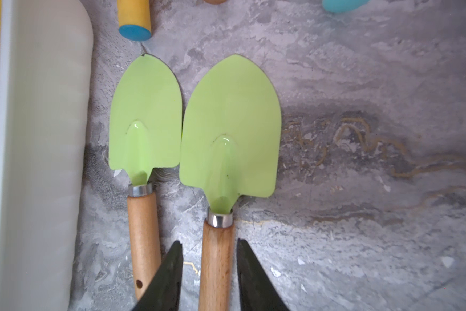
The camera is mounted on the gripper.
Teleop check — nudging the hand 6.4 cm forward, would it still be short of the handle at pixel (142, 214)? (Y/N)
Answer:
N
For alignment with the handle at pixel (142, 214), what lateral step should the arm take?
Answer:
2.1 in to the left
